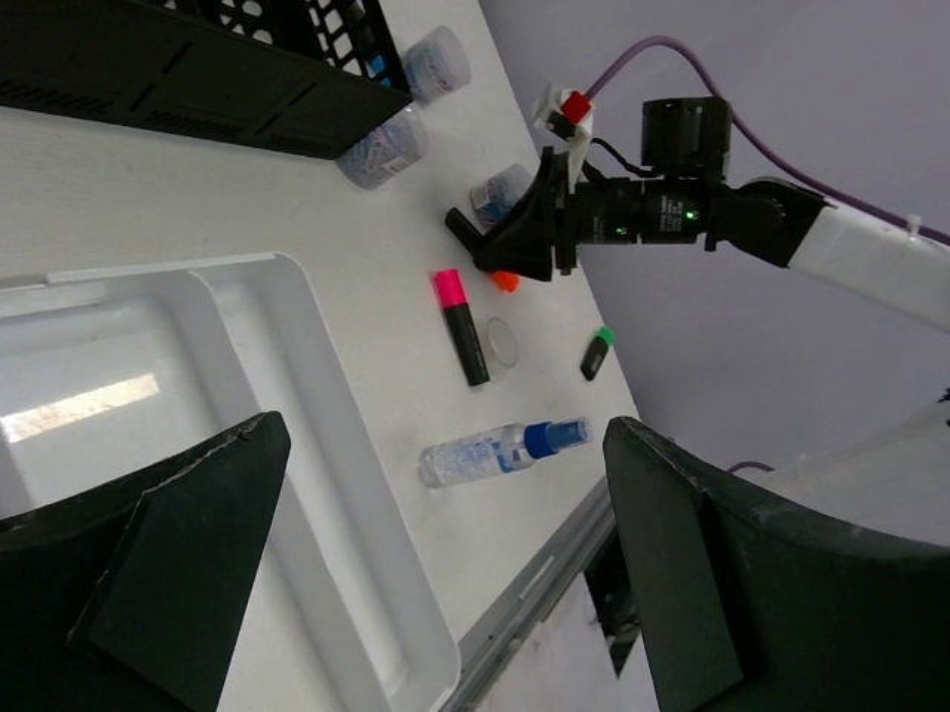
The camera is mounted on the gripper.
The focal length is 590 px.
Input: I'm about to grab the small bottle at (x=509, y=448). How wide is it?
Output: 3.1 cm
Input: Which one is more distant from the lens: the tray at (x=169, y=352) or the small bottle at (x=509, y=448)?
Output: the small bottle
